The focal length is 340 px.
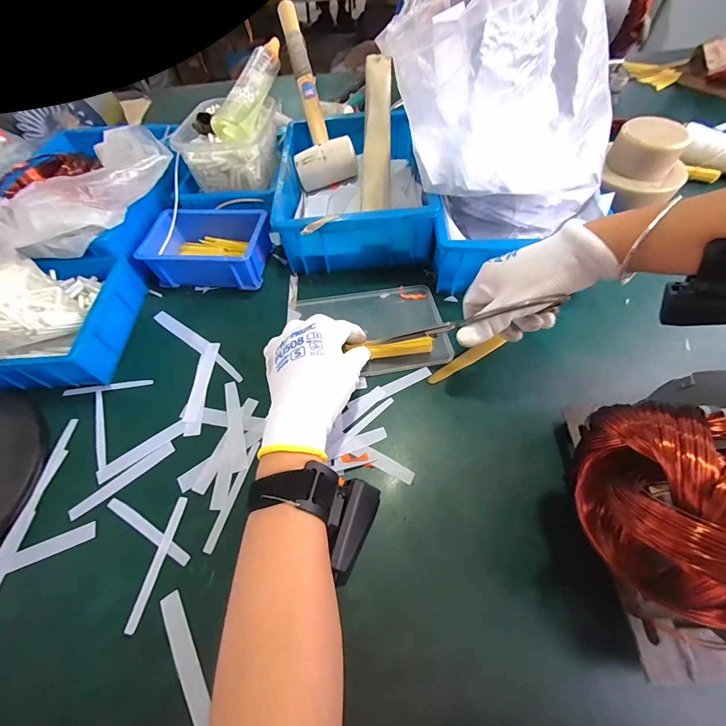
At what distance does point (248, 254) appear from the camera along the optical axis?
404mm

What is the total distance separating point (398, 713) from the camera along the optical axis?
0.234 metres

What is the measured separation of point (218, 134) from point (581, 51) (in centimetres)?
42.1

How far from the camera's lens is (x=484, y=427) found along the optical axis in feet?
1.151

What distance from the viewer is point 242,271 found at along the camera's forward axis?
1.370 ft

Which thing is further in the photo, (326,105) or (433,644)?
(326,105)

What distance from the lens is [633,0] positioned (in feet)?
2.150

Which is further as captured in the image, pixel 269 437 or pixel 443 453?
pixel 443 453

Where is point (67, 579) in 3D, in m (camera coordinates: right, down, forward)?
(-0.234, 0.171, 0.273)

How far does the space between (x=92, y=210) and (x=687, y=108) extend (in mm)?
1099

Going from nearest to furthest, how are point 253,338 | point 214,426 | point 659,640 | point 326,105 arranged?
point 659,640 < point 214,426 < point 253,338 < point 326,105

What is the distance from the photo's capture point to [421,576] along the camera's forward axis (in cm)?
28.3

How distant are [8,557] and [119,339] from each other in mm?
220

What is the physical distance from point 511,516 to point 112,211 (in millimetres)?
511

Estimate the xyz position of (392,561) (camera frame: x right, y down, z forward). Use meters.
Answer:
(0.025, 0.166, 0.288)

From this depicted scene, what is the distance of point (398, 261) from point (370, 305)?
0.241ft

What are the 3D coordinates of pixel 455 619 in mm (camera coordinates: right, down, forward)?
(72, 200, 268)

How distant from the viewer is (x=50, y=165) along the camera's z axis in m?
0.462

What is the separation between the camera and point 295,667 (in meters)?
0.200

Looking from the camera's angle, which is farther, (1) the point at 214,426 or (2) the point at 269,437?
(1) the point at 214,426

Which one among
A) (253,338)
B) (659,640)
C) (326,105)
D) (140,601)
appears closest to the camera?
(659,640)

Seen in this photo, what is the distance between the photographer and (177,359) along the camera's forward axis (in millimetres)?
391

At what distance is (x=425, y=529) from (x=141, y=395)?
31.9 cm
